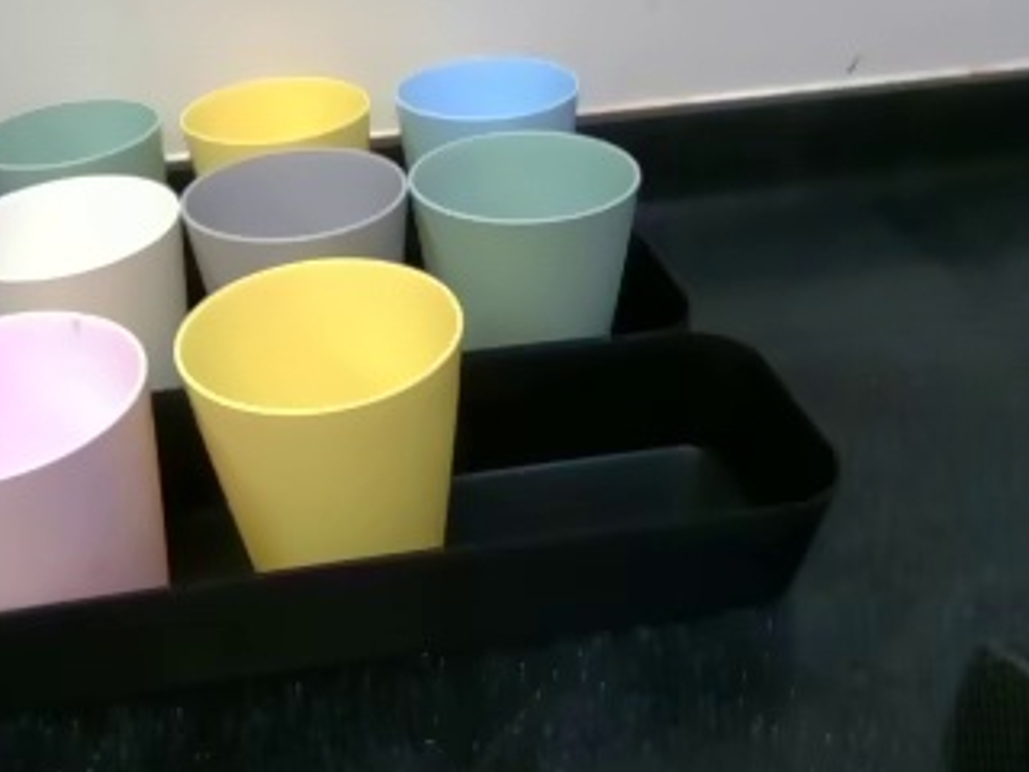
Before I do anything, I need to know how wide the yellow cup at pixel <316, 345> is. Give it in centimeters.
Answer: 6.5 cm.
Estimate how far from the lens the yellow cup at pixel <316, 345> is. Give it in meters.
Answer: 0.310 m.
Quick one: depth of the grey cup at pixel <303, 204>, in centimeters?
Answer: 38.4 cm.
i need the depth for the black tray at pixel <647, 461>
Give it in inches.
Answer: 13.9 in.
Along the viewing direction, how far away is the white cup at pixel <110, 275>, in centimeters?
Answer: 32.9 cm.
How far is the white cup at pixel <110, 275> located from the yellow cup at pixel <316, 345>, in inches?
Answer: 2.9 in.
